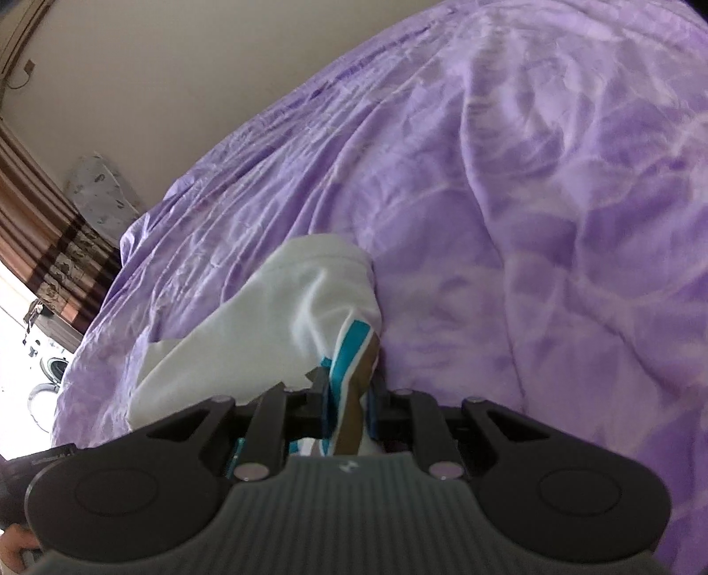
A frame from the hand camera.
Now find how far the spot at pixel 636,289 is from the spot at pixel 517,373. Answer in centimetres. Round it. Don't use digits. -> Seven centimetres.
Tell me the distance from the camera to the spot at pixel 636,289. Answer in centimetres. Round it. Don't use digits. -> Ten centimetres.
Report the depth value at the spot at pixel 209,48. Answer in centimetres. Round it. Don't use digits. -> One hundred eighteen centimetres.
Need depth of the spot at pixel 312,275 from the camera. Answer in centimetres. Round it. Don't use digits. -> Sixteen centimetres.
